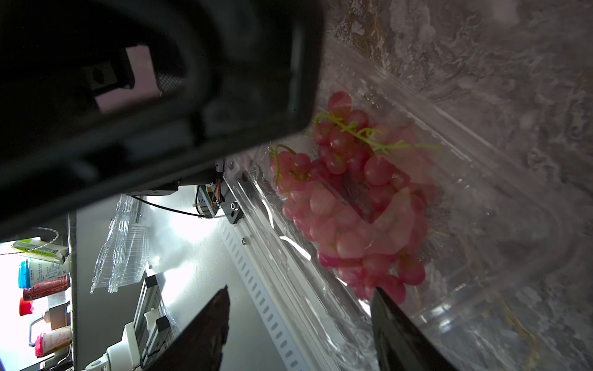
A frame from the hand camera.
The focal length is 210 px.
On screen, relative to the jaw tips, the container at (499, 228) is higher.
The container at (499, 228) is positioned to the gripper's right.
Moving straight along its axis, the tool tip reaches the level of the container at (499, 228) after 0.045 m.
